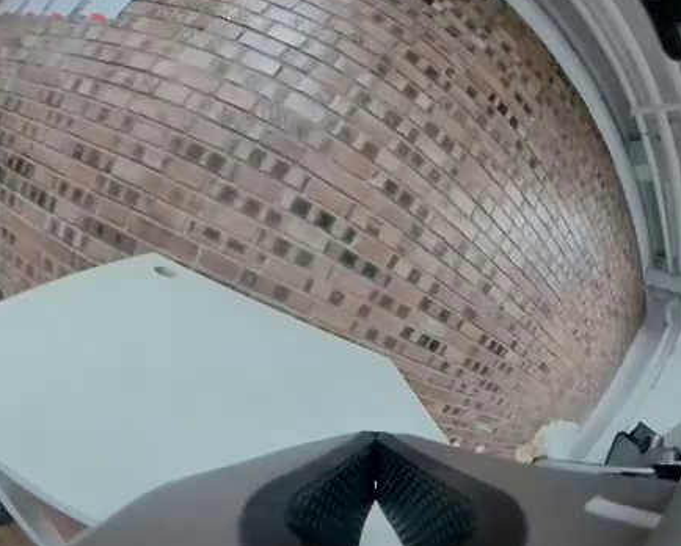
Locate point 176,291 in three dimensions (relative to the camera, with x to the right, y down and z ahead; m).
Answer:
(-0.358, 0.028, 0.473)

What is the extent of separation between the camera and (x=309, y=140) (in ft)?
2.057

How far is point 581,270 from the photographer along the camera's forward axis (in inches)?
37.04

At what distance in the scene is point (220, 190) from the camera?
60.7 centimetres

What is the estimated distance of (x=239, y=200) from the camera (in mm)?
620

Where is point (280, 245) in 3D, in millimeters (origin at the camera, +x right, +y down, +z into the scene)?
(-167, -77, 660)

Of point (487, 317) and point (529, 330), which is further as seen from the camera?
point (529, 330)

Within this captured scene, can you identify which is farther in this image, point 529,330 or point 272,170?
point 529,330

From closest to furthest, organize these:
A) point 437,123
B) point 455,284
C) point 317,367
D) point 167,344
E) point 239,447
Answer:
point 239,447
point 167,344
point 317,367
point 437,123
point 455,284

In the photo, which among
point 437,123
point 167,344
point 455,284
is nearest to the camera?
point 167,344

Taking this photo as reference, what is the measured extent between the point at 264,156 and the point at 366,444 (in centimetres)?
69.0

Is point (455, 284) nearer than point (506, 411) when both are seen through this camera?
Yes

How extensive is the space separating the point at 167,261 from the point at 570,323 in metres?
1.892

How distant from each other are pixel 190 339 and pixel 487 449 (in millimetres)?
1708

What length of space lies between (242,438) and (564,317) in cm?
155.7

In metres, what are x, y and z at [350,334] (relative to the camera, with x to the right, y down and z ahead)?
(0.031, 0.200, 0.745)

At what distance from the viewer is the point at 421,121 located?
667 millimetres

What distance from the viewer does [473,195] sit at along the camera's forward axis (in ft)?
2.427

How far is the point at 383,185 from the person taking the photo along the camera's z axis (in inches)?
26.84

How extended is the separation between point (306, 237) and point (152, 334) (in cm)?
44.9

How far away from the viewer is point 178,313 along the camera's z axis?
0.400 meters

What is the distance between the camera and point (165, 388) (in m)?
0.234

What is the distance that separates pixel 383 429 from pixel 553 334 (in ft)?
4.124
